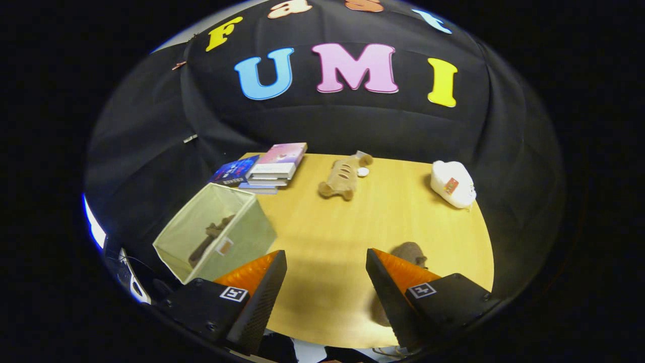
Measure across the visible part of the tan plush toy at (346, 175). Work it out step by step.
Physical size ~ 9.8 cm
Opposite edges: (332, 167), (357, 181)
Size in the image = sqrt((357 - 332)**2 + (181 - 167)**2) = 29 px
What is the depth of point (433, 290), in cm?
5.8
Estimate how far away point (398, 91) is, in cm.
55.3
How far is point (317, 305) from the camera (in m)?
0.26
